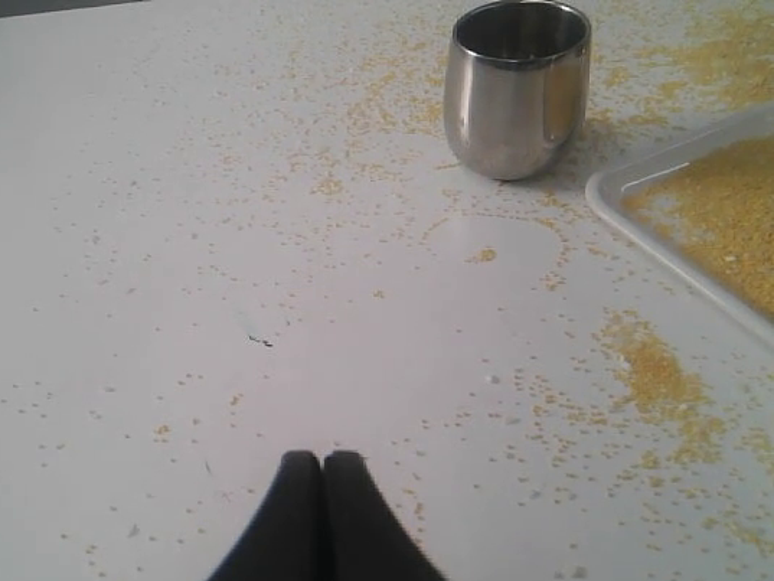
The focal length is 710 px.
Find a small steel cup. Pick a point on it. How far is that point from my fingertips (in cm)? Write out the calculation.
Where the fingertips would meet: at (321, 503), depth ≈ 12.0 cm
Small steel cup: at (516, 82), depth ≈ 34.8 cm
Ahead = object depth − fingertip depth = 34.8 − 12.0 = 22.8 cm
Right of the fingertips ≈ 9.8 cm
Down from the fingertips ≈ -14.5 cm
Distance = √(ahead² + right² + down²) = √(22.8² + 9.8² + (-14.5)²) = 28.7 cm
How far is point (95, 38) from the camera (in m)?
0.609
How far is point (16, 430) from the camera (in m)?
0.306
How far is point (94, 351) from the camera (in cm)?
33.5
